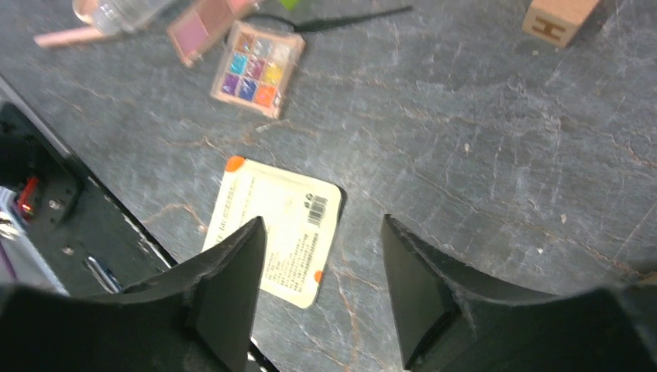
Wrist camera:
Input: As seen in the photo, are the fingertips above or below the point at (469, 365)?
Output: In the photo, the fingertips are above the point at (469, 365).
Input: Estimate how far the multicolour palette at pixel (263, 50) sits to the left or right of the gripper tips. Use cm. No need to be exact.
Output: About 5 centimeters left.
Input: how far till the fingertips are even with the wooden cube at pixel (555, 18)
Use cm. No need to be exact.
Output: Roughly 12 centimeters ahead of the tips.
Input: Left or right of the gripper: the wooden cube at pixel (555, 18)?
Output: I'd say right.
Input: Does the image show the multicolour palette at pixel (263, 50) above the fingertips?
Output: Yes.
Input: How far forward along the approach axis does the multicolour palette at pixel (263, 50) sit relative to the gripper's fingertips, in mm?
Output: About 190 millimeters along the axis.
